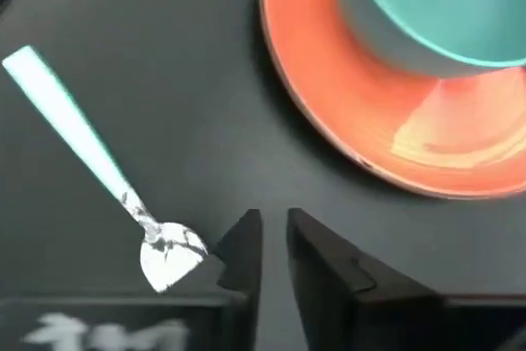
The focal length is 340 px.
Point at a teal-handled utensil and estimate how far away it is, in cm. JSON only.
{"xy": [172, 253], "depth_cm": 20.9}
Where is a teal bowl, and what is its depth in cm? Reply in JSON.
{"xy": [446, 25], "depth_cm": 22.5}
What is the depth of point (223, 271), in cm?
6.5
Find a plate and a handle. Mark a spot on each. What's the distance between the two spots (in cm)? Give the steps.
Plate: pixel (460, 137), depth ~ 22.5 cm
Handle: pixel (33, 75), depth ~ 21.7 cm
Offset across the image ~ 28.4 cm
Depth offset = 22.5 - 21.7 = 0.8 cm
Total distance = sqrt(offset across the image**2 + depth offset**2) = sqrt(28.4**2 + 0.8**2) = 28.4 cm
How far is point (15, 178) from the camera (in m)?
0.212
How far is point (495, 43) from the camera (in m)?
0.213
